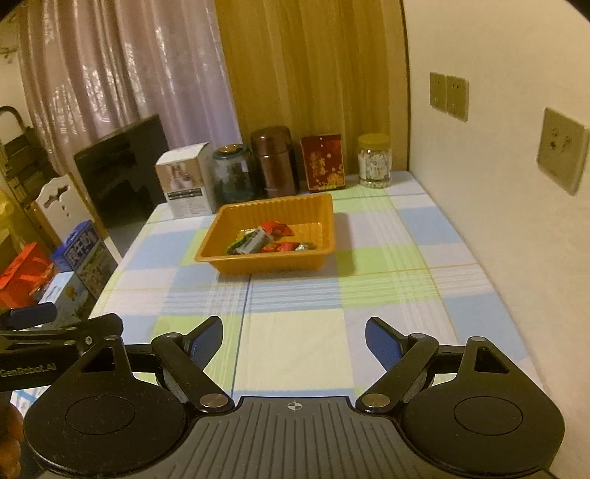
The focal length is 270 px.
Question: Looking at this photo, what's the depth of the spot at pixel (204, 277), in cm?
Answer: Maybe 56.8 centimetres.

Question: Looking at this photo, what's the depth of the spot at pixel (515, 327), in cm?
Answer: Maybe 34.4 centimetres.

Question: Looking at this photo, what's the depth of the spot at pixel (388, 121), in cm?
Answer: Maybe 72.0 centimetres.

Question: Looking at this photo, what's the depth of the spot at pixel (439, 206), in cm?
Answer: Maybe 64.2 centimetres.

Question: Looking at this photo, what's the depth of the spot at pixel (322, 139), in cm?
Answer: Maybe 67.0 centimetres.

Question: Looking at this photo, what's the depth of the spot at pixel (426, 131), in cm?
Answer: Maybe 62.5 centimetres.

